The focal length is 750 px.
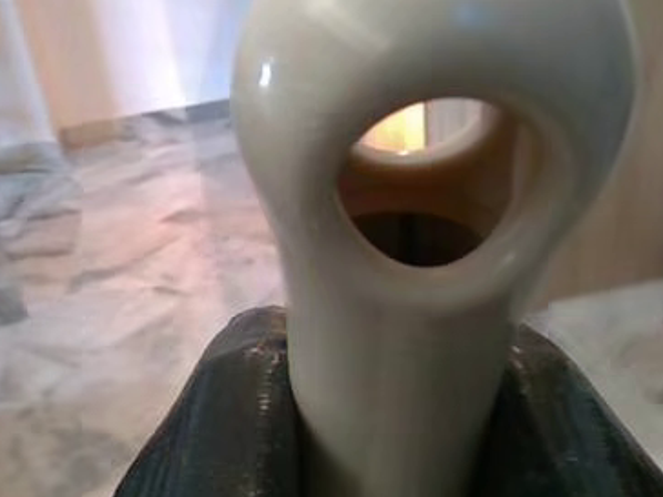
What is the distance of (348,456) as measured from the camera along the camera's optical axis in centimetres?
7.1

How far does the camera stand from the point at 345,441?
0.230 ft

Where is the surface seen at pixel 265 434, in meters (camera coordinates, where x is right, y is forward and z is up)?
(-0.006, 0.067, -0.017)

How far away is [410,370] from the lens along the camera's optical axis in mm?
64

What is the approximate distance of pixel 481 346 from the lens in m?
0.065

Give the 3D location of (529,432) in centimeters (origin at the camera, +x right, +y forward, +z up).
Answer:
(1.9, 7.0, -1.8)

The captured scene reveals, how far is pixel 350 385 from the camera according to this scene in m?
0.066

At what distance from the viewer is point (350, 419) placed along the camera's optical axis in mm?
68

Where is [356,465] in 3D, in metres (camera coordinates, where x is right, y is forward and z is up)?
(0.002, 0.071, -0.021)

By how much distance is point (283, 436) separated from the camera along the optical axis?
68 mm

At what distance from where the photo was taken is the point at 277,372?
7.3cm

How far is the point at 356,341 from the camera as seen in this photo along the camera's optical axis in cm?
6.3
